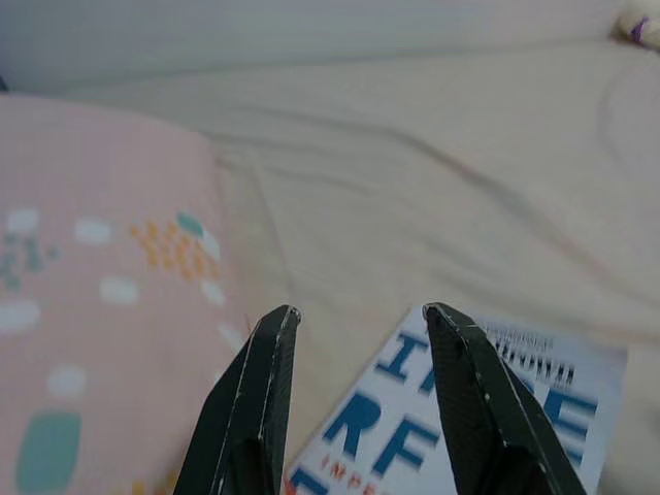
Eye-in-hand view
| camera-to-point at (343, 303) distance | 35.8 cm |
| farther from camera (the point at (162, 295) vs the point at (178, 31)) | the point at (178, 31) |
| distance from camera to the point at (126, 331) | 19.3 cm |
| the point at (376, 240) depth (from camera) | 42.2 cm |
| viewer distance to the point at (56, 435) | 14.6 cm |
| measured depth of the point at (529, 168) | 51.7 cm |
